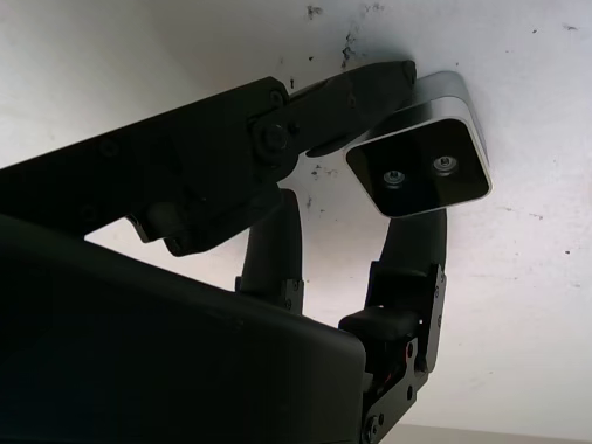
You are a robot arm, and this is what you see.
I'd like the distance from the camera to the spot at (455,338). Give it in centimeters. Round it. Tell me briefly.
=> 35cm or so.
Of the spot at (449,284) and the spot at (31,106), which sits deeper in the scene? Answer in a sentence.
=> The spot at (449,284) lies farther out.
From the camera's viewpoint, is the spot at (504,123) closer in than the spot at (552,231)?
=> Yes.
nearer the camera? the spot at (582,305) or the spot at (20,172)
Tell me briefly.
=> The spot at (20,172), I think.
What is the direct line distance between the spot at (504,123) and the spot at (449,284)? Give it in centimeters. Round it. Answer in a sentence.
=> My estimate is 13cm.
